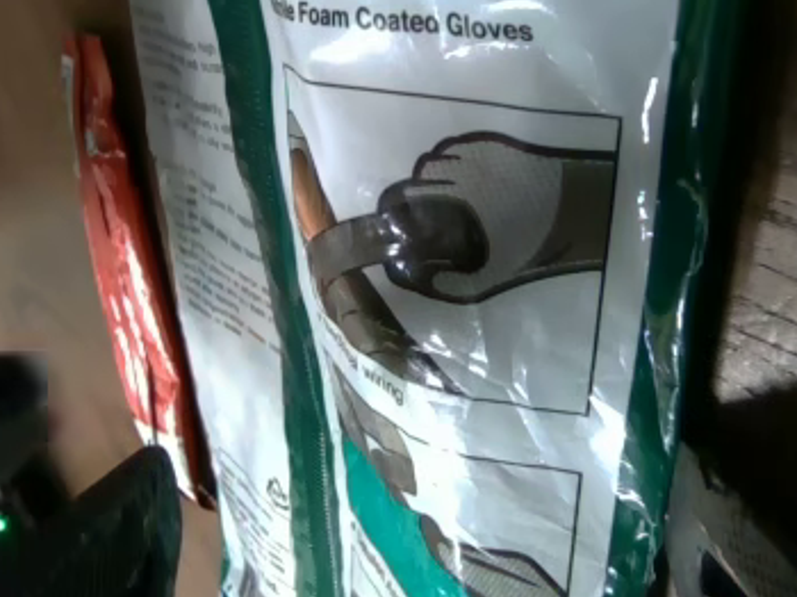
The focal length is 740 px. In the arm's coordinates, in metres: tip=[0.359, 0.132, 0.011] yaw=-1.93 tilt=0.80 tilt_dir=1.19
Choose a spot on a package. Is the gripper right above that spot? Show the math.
Package: at (424, 520)
Spot straight below the gripper: (454, 465)
Offset right in the picture: about -0.005 m
Offset up in the picture: about -0.014 m
Picture right, in the arm's axes = (cos(yaw), sin(yaw)) = (cos(-1.93), sin(-1.93)) = (-0.352, -0.936)
Picture up, in the arm's axes = (-sin(yaw), cos(yaw)) = (0.936, -0.352)
Move = offset right * picture right + offset up * picture up = -0.005 * (-0.352, -0.936) + (-0.014) * (0.936, -0.352) = (-0.011, 0.010) m
New position = tip + move = (0.359, 0.132) + (-0.011, 0.010) = (0.348, 0.142) m
Distance to move = sqrt((-0.011)^2 + 0.010^2) = 0.015 m
Lined up (within 0.02 m)? 0.015 < 0.02, so yes
